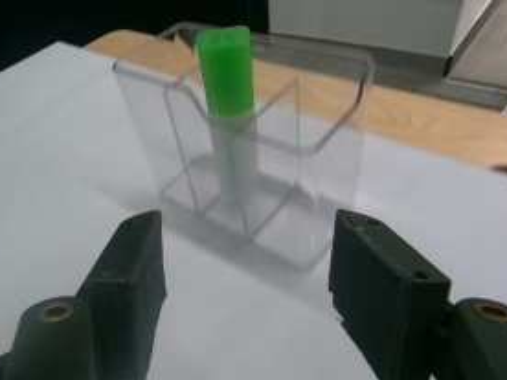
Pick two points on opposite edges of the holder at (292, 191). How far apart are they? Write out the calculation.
Actual size ≈ 13.0 cm
Opposite edges: (136, 128), (358, 161)
Size in the image = sqrt((358 - 136)^2 + (161 - 128)^2) = 224 px
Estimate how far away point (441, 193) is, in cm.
25.2
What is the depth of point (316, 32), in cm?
165.2
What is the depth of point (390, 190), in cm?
26.3
